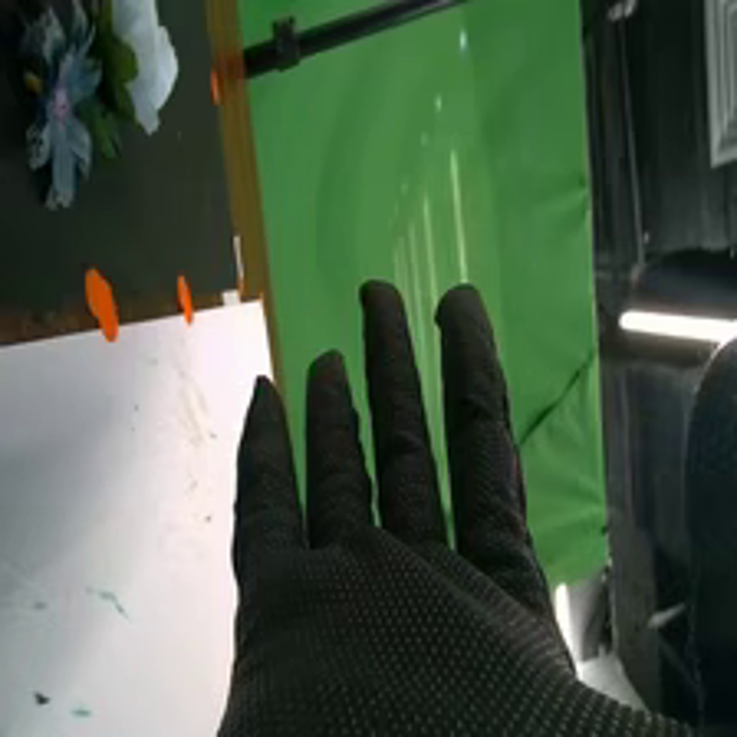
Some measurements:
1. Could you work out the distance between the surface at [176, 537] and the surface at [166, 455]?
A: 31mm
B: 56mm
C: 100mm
A
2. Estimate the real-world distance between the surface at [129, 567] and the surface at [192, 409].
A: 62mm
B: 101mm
B
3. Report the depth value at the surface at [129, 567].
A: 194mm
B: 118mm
A
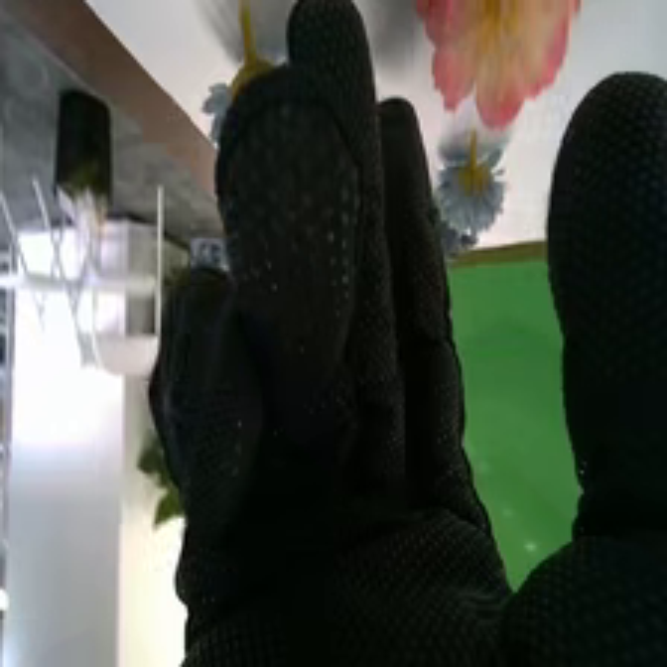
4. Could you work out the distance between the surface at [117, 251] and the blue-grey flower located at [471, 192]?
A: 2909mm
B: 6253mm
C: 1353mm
A
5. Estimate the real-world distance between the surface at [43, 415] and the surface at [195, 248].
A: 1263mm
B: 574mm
A
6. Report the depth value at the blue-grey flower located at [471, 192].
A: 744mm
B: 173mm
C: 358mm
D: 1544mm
B
